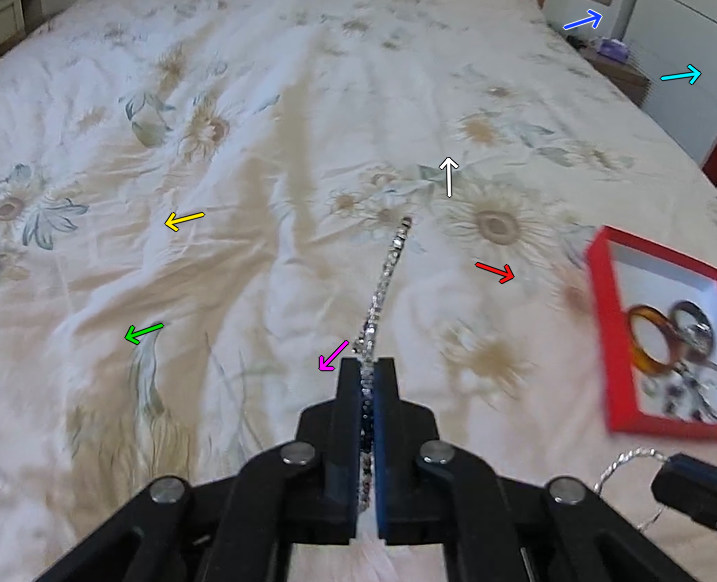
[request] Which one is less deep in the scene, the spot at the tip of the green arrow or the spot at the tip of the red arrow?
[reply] the spot at the tip of the green arrow
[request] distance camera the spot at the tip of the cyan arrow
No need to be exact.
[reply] around 1.10m
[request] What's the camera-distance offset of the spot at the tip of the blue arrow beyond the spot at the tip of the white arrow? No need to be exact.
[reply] around 1.02m
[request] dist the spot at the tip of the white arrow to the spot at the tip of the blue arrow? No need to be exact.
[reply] around 1.90m
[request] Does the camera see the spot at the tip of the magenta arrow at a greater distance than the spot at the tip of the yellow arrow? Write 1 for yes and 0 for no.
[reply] 0
